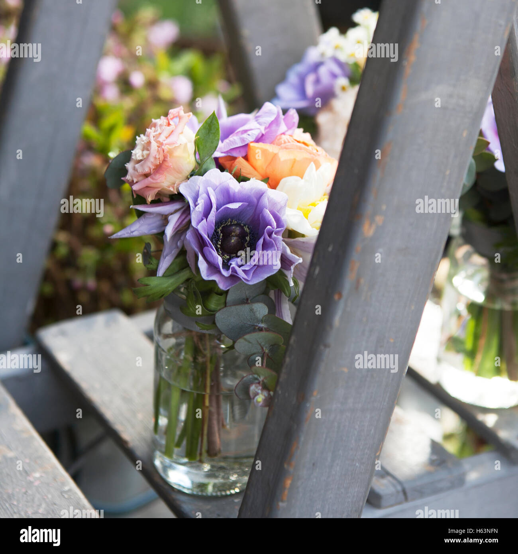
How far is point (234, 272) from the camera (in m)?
1.18
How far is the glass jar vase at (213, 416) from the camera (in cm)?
124.8
